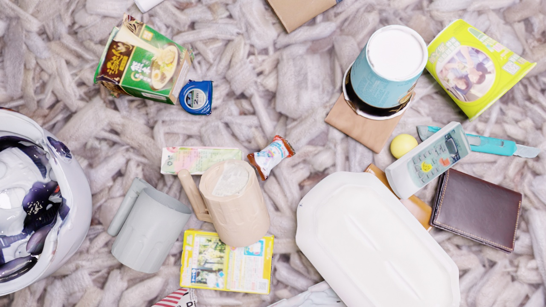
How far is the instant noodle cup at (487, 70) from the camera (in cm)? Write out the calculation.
Edges: (446, 26), (504, 94)
Real size ≈ 13.0 cm
Apparent size = sqrt((504 - 446)^2 + (94 - 26)^2) = 89 px
Focal length ≈ 390 px
Distance = focal length * real size / apparent size = 390 * 13.0 / 89 = 57.0 cm
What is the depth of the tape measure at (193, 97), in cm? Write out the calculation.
Edges: (195, 81), (195, 115)
Real size ≈ 5.5 cm
Apparent size = 115 - 81 = 34 px
Distance = focal length * real size / apparent size = 390 * 5.5 / 34 = 63.1 cm
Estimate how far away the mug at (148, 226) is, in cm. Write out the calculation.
Edges: (164, 193), (124, 264)
Real size ≈ 12.7 cm
Apparent size = sqrt((164 - 124)^2 + (264 - 193)^2) = 81 px
Distance = focal length * real size / apparent size = 390 * 12.7 / 81 = 61.1 cm
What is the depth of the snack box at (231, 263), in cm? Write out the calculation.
Edges: (181, 257), (271, 264)
Real size ≈ 14.0 cm
Apparent size = sqrt((271 - 181)^2 + (264 - 257)^2) = 90 px
Distance = focal length * real size / apparent size = 390 * 14.0 / 90 = 60.7 cm
